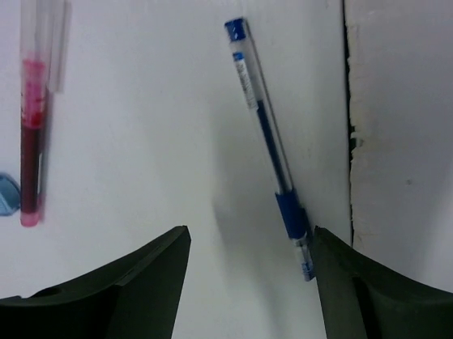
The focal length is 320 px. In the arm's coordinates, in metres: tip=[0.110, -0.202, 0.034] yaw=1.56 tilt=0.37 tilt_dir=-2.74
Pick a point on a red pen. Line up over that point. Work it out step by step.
Red pen: at (40, 28)
Going straight down, the gripper lands at: (259, 197)
Gap right in the picture ≈ -0.098 m
Gap up in the picture ≈ 0.085 m
Picture right, in the arm's axes = (cos(yaw), sin(yaw)) = (cos(1.56), sin(1.56)) = (0.011, 1.000)
Picture up, in the arm's axes = (-sin(yaw), cos(yaw)) = (-1.000, 0.011)
Move = gap right × picture right + gap up × picture up = -0.098 × (0.011, 1.000) + 0.085 × (-1.000, 0.011) = (-0.086, -0.097) m
New position = tip + move = (0.110, -0.202) + (-0.086, -0.097) = (0.024, -0.299) m
Length of the move = √((-0.086)² + (-0.097)²) = 0.130 m
Lined up before moving (within 0.02 m)? 0.130 ≥ 0.02, so no
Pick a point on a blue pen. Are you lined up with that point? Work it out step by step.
Blue pen: at (241, 46)
Going straight down, the gripper lands at: (259, 197)
Gap right in the picture ≈ -0.006 m
Gap up in the picture ≈ 0.078 m
Picture right, in the arm's axes = (cos(yaw), sin(yaw)) = (cos(1.56), sin(1.56)) = (0.011, 1.000)
Picture up, in the arm's axes = (-sin(yaw), cos(yaw)) = (-1.000, 0.011)
Move = gap right × picture right + gap up × picture up = -0.006 × (0.011, 1.000) + 0.078 × (-1.000, 0.011) = (-0.078, -0.005) m
New position = tip + move = (0.110, -0.202) + (-0.078, -0.005) = (0.032, -0.207) m
Length of the move = √((-0.078)² + (-0.005)²) = 0.078 m
Lined up (within 0.02 m)? 0.078 ≥ 0.02, so no
